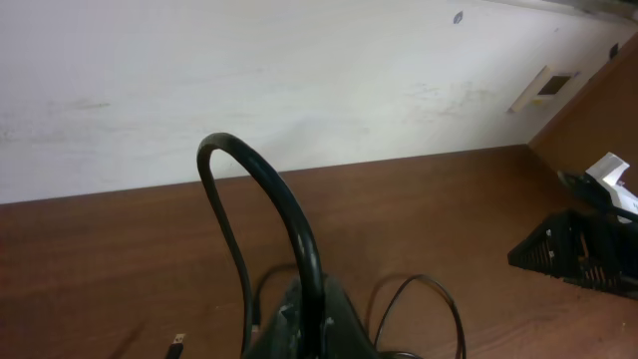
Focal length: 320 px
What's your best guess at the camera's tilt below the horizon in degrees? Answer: 45
